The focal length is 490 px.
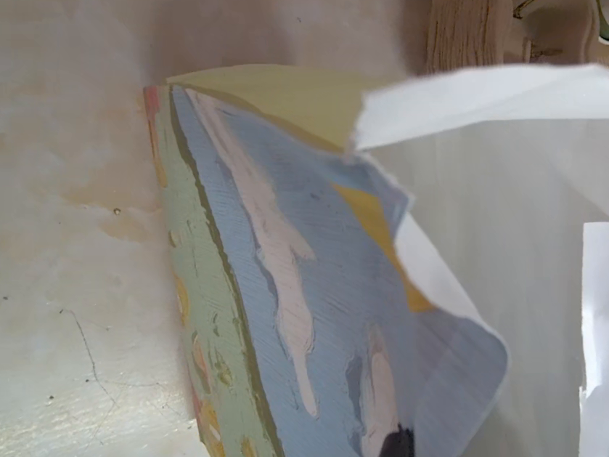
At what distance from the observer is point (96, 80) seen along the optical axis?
0.308m

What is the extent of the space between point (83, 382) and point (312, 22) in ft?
0.852

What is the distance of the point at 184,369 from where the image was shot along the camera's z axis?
352 mm

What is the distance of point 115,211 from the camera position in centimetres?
32.2

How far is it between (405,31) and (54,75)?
243mm

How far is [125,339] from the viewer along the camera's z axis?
33.6 cm

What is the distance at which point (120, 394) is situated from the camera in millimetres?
340

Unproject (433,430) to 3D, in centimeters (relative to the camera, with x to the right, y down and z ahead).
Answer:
(2.2, 3.2, 8.2)

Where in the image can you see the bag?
[283, 259]

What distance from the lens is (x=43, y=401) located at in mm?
324

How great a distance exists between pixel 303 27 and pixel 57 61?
15.0cm

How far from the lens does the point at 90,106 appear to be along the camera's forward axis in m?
0.309

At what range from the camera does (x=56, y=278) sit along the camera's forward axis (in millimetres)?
317

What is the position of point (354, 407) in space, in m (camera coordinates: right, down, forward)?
(0.012, 0.036, 0.111)

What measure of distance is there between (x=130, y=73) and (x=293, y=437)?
0.237 metres
